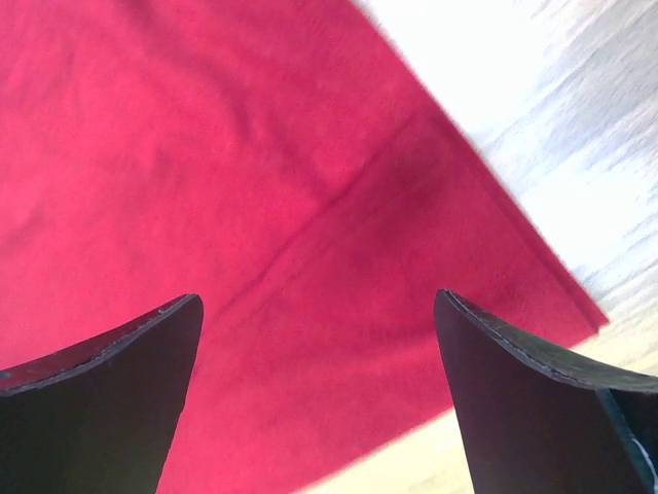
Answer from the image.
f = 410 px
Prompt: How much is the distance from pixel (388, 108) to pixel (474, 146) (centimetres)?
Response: Roughly 4.5 cm.

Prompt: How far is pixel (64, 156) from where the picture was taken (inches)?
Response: Roughly 9.5 in.

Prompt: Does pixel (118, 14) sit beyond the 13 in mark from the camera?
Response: No.

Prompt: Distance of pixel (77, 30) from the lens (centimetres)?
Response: Roughly 21.9 cm.

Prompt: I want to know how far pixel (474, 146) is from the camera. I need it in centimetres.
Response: Roughly 19.1 cm.

